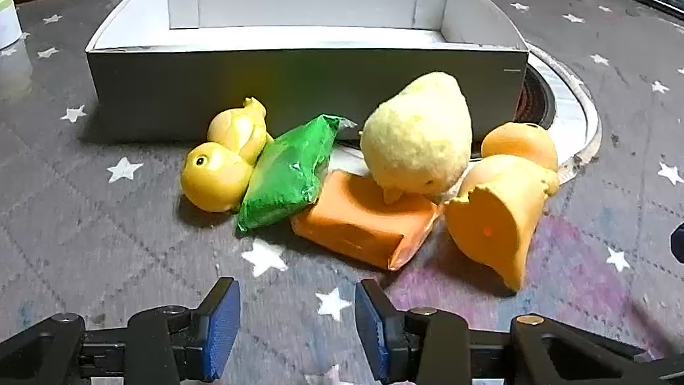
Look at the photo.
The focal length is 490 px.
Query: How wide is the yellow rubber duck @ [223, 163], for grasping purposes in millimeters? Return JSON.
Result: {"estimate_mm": 36}
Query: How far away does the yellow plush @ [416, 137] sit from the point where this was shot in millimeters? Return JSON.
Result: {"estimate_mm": 215}
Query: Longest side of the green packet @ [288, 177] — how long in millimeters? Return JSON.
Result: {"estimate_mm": 62}
